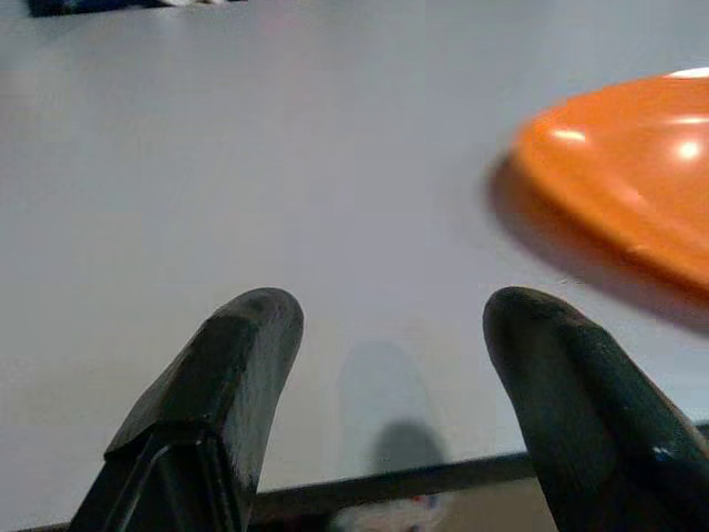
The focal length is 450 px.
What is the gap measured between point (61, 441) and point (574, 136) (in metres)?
0.238

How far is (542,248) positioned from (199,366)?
5.42 inches

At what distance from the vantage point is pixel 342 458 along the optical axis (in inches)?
4.44

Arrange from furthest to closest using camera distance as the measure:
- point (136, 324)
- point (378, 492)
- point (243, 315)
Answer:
point (136, 324) → point (378, 492) → point (243, 315)

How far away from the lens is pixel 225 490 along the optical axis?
0.063 metres

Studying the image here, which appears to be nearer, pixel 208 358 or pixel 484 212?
pixel 208 358

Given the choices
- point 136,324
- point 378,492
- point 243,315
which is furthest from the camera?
point 136,324

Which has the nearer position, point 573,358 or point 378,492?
point 573,358

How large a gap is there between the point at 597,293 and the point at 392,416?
3.22 inches

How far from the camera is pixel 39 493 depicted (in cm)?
10.6

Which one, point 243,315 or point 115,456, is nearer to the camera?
point 115,456

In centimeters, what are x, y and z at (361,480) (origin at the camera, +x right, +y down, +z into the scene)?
(0.1, 5.2, 10.9)

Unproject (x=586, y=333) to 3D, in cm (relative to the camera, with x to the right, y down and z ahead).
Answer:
(3.7, 1.1, 7.4)

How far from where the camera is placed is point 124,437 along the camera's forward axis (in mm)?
62

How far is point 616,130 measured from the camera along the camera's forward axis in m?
0.228

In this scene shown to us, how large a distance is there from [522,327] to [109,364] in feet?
0.387

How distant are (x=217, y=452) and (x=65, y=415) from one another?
0.087m

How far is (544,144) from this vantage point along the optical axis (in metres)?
0.211

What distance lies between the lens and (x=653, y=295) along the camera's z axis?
14.6 centimetres

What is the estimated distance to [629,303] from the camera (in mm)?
145

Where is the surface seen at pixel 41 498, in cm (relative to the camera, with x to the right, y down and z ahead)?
(-7.4, 5.4, 10.5)

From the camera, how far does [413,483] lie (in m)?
0.110
